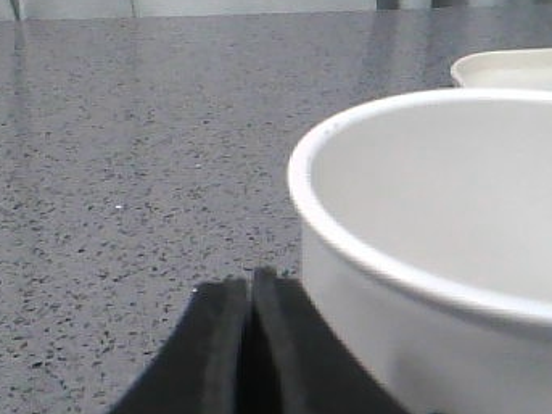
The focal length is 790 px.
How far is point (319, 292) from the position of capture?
0.143 metres

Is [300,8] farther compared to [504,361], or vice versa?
[300,8]

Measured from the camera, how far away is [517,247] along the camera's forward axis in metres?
0.199

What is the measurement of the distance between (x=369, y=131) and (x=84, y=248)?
147 mm

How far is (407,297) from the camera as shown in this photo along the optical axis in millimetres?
121

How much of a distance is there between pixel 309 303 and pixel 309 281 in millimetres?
37

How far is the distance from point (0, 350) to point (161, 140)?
160 millimetres

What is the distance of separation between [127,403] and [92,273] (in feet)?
0.658

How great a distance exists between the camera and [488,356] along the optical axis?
11.9 cm

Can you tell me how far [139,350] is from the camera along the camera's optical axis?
9.49 inches

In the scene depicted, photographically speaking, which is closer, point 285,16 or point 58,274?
point 58,274

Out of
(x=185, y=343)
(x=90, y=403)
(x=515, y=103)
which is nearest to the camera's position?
(x=185, y=343)

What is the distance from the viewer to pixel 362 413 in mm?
82

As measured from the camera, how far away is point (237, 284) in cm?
11.8

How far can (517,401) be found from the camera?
121 millimetres

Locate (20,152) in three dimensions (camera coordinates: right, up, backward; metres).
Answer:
(-0.121, 0.026, -0.370)

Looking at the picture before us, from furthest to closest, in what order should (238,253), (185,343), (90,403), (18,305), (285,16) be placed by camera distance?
(285,16)
(238,253)
(18,305)
(90,403)
(185,343)

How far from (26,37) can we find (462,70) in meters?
0.297

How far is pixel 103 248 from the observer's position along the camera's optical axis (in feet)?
0.956

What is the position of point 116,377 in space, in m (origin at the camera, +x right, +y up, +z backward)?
(-0.046, -0.049, -0.230)

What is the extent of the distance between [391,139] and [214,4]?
16.82 inches

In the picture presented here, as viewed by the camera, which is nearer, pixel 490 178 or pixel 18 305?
pixel 490 178

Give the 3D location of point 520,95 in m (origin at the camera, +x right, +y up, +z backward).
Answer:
(0.058, 0.026, -0.189)
